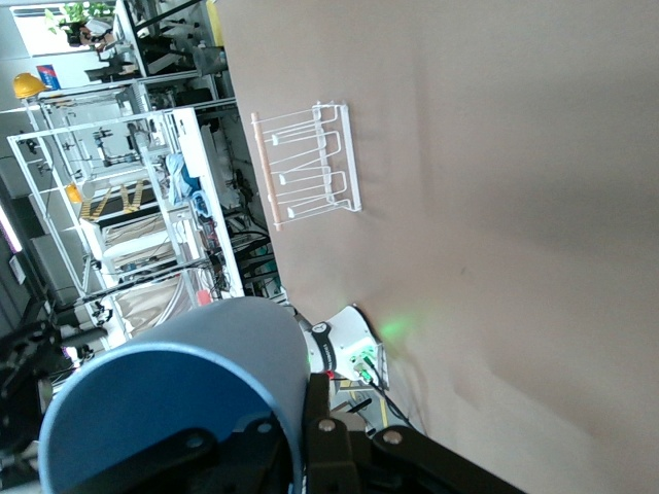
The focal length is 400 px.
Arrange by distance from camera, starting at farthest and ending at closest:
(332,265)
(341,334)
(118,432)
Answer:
(332,265), (341,334), (118,432)

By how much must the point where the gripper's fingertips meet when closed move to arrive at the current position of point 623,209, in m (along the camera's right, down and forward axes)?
(0.317, -0.101, 0.251)

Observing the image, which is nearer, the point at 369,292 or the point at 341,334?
the point at 369,292

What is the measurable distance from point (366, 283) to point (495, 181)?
51.7cm

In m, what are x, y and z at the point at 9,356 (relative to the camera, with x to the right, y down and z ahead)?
(-0.252, 0.084, 0.309)

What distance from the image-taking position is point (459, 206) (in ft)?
2.057

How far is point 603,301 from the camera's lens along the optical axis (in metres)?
0.466

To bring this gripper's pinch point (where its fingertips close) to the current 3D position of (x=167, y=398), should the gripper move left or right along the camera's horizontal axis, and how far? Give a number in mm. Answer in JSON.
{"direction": "left", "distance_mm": 59}

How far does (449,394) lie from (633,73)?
0.657 m

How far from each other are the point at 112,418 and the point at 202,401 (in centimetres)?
4.5

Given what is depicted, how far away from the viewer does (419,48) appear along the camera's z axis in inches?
23.46

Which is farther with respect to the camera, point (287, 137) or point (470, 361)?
point (287, 137)

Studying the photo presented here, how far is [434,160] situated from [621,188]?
282mm

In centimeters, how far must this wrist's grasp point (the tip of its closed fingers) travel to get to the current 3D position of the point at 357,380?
101.5

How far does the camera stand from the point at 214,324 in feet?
0.441

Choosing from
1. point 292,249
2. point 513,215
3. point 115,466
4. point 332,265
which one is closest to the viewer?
point 115,466

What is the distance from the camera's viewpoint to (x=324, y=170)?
0.983 meters

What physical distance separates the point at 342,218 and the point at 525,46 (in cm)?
61.8

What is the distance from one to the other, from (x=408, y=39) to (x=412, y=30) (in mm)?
15

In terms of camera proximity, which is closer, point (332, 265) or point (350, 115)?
point (350, 115)

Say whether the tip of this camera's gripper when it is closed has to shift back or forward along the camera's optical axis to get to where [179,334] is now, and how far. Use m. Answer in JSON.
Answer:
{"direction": "back", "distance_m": 0.042}

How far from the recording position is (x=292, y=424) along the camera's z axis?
4.59 inches

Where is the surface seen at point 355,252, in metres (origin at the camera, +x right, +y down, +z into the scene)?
(0.060, 0.010, 1.011)

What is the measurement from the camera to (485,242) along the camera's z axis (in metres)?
0.602

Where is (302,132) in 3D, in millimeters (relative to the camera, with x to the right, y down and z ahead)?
(-77, -301, 1029)

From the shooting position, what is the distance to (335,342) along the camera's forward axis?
110.1 centimetres

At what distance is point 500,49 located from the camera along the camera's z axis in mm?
480
